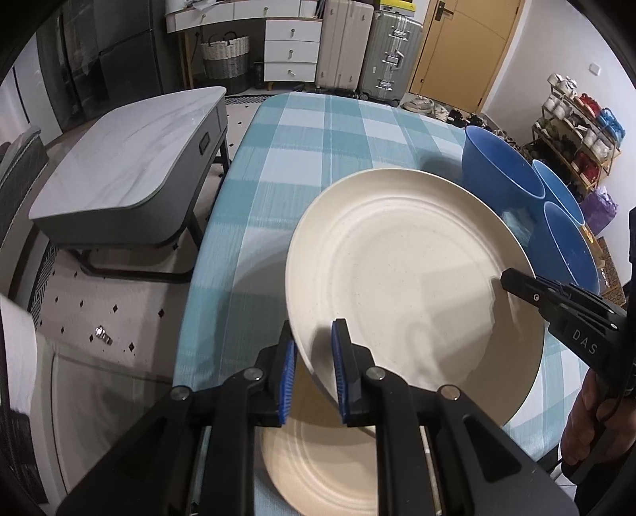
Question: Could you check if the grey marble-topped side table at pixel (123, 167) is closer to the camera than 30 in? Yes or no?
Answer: Yes

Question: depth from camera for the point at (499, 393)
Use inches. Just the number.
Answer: 4.6

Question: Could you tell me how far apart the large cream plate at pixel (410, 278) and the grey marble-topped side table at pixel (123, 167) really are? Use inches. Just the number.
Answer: 24.1

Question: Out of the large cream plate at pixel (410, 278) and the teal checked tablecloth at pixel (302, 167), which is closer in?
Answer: large cream plate

